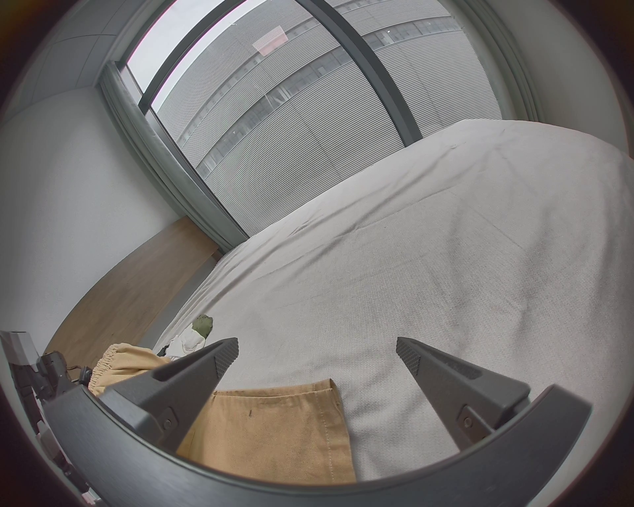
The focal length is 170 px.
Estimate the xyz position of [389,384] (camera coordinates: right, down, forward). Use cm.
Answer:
(6.3, 11.2, 11.9)

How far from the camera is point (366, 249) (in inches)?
11.70

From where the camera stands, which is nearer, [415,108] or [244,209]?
[415,108]

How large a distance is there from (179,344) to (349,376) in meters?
0.48

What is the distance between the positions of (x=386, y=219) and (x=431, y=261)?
6.34 inches

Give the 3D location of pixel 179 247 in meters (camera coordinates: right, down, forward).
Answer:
(-0.983, -0.055, 1.033)

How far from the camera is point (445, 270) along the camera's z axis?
6.68 inches

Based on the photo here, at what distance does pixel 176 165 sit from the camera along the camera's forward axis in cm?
94.1

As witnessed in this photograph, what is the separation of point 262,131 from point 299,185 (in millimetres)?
447

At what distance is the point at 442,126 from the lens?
706 millimetres

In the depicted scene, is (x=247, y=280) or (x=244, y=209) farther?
(x=244, y=209)

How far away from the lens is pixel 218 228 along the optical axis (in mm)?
1212

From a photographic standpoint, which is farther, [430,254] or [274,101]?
[274,101]

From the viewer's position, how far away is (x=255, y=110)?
0.87 m

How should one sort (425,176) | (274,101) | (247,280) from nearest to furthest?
(425,176)
(247,280)
(274,101)

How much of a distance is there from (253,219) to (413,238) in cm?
124.5

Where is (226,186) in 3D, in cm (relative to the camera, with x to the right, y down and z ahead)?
(-68.6, -51.9, 117.2)

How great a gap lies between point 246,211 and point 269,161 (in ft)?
1.40

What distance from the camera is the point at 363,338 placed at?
0.565ft

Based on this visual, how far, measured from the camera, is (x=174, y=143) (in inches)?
38.71

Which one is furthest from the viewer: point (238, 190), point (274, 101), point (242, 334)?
point (238, 190)

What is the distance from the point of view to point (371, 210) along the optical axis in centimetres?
39.4

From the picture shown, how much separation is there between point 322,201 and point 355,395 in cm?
76.1
